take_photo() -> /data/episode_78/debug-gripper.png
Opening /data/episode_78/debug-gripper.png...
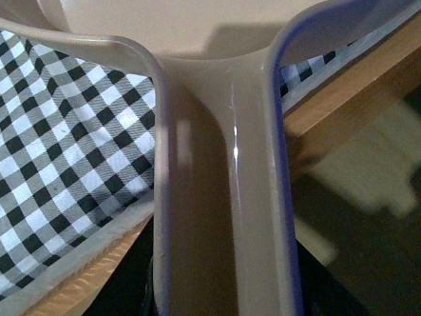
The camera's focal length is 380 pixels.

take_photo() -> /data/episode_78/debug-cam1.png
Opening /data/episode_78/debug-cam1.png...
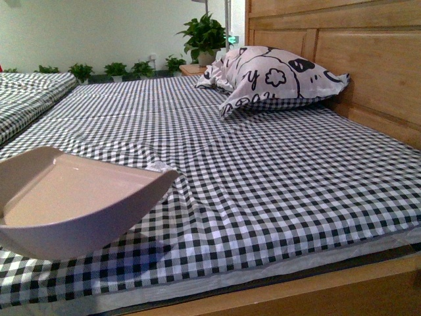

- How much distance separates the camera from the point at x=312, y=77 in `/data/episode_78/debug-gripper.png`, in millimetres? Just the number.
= 289
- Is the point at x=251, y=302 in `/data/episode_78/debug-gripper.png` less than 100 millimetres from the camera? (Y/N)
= Y
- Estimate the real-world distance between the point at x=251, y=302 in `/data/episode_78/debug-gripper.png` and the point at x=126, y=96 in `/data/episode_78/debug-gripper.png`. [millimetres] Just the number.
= 180
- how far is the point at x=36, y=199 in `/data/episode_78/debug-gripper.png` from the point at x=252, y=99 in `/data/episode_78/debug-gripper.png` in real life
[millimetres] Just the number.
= 183
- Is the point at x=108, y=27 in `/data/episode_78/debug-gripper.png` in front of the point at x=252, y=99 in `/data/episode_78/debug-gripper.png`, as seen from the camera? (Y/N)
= N
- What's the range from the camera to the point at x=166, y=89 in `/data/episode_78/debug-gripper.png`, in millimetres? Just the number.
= 90
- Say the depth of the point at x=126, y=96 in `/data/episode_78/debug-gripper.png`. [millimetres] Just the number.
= 237
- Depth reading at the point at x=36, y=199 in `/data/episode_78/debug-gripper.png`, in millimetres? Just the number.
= 227
